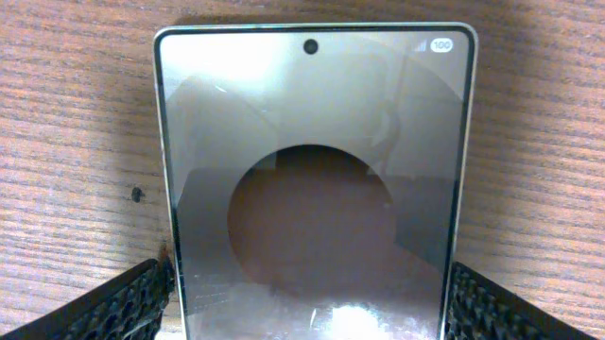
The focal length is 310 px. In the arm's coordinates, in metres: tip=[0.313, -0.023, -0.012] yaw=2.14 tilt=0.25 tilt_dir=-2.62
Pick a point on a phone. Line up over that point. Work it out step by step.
Phone: at (314, 113)
Spot straight below the gripper: (301, 278)
Error right in the picture ≈ 0.003 m
Error up in the picture ≈ 0.051 m
Picture right, in the arm's axes = (cos(yaw), sin(yaw)) = (cos(2.14), sin(2.14)) = (-0.539, 0.842)
Picture up, in the arm's axes = (-sin(yaw), cos(yaw)) = (-0.842, -0.539)
Move = error right * picture right + error up * picture up = 0.003 * (-0.539, 0.842) + 0.051 * (-0.842, -0.539) = (-0.045, -0.025) m
Target = tip + move = (0.313, -0.023) + (-0.045, -0.025) = (0.268, -0.048) m
Length of the move = sqrt((-0.045)^2 + (-0.025)^2) = 0.051 m
Already lined up (within 0.02 m)? 0.051 >= 0.02, so no
